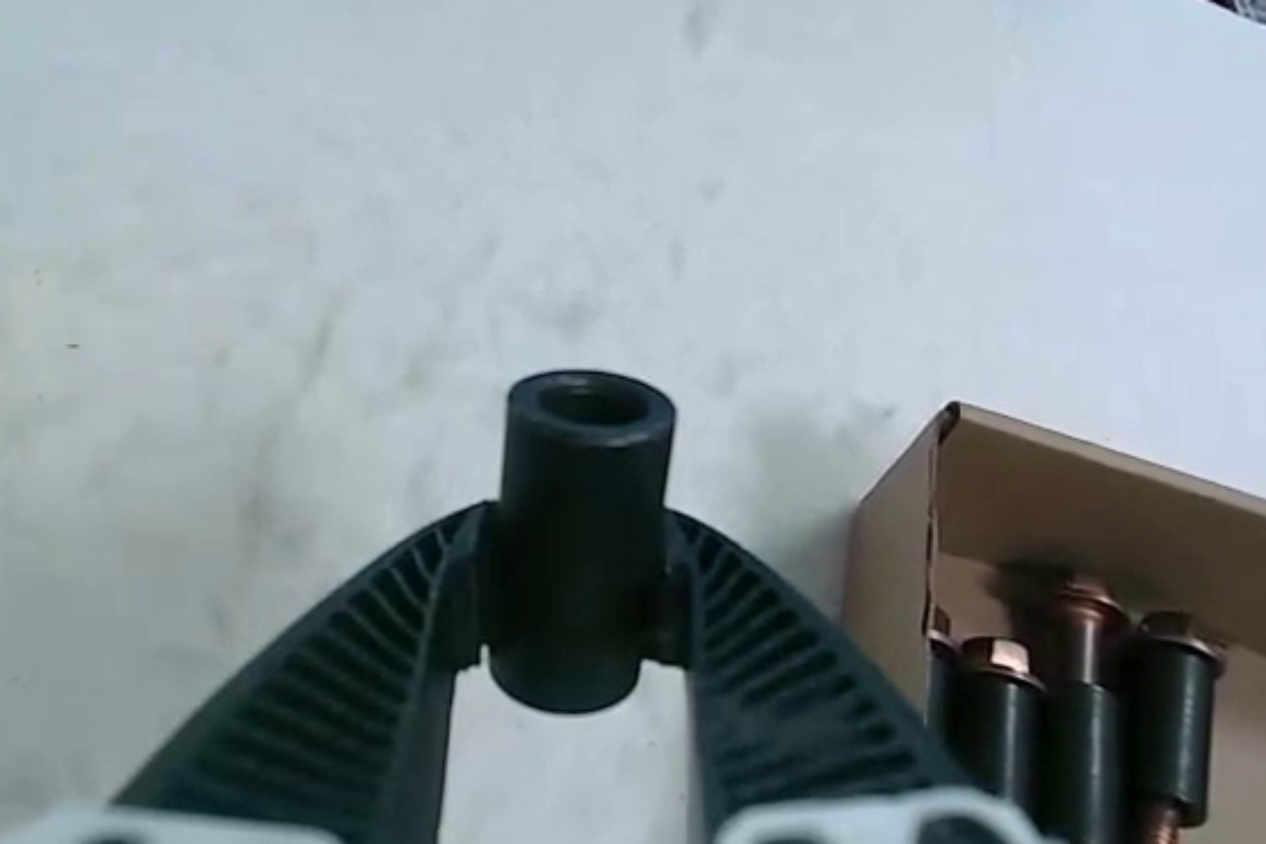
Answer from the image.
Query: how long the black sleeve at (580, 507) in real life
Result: approx. 1.7 inches
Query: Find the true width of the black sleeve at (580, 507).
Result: approx. 1.0 inches
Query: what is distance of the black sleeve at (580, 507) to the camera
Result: approx. 4.7 inches
